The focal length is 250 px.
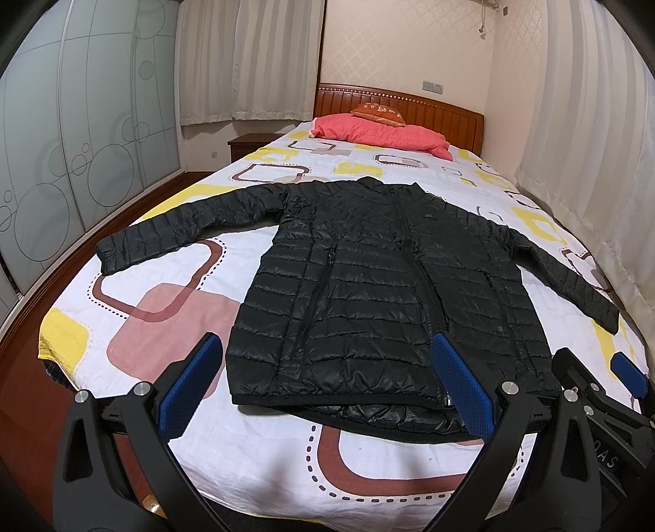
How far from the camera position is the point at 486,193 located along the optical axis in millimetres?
883

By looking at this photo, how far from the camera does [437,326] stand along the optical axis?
0.979 feet

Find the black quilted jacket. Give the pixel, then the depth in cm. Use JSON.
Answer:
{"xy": [369, 295], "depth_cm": 34.5}

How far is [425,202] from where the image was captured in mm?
667

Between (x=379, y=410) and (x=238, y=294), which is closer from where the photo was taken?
(x=379, y=410)

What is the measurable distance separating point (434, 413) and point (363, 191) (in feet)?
1.836

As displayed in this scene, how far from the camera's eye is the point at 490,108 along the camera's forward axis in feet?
4.466

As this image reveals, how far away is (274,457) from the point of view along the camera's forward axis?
7.32 inches

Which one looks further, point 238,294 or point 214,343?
point 238,294

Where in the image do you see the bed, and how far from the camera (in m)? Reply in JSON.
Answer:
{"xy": [254, 450], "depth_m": 0.189}

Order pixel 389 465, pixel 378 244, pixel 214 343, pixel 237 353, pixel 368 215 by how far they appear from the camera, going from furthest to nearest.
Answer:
pixel 368 215
pixel 378 244
pixel 237 353
pixel 389 465
pixel 214 343

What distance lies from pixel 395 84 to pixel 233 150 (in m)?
1.359

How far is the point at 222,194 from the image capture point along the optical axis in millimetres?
591

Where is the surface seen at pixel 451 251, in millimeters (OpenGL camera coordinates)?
(255, 28, -469)

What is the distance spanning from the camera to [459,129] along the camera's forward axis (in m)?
1.580

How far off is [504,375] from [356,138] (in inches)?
55.93

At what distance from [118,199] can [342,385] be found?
2195mm

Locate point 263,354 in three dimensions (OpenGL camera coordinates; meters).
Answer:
(-0.067, -0.096, -0.257)

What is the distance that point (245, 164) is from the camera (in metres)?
0.870
